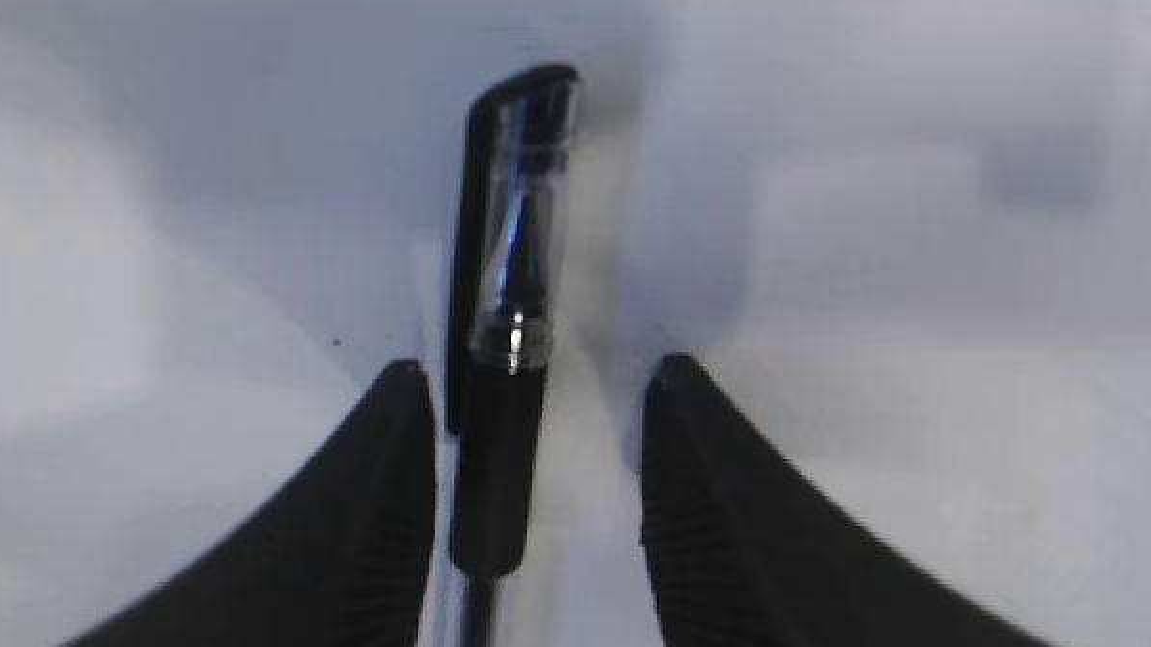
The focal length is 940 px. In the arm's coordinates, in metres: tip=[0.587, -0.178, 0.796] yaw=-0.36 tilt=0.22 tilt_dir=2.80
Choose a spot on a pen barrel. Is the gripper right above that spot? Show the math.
Pen barrel: pixel (496, 452)
Spot straight below the gripper: (531, 384)
Offset right in the picture: about -0.002 m
Offset up in the picture: about -0.002 m
Picture right, in the arm's axes = (cos(yaw), sin(yaw)) = (cos(-0.36), sin(-0.36)) = (0.936, -0.352)
Picture up, in the arm's axes = (-sin(yaw), cos(yaw)) = (0.352, 0.936)
Move = offset right * picture right + offset up * picture up = -0.002 * (0.936, -0.352) + (-0.002) * (0.352, 0.936) = (-0.003, -0.001) m
Target = tip + move = (0.587, -0.178) + (-0.003, -0.001) = (0.584, -0.179) m
Length of the move = sqrt((-0.003)^2 + (-0.001)^2) = 0.003 m
Lined up (within 0.02 m)? 0.003 < 0.02, so yes
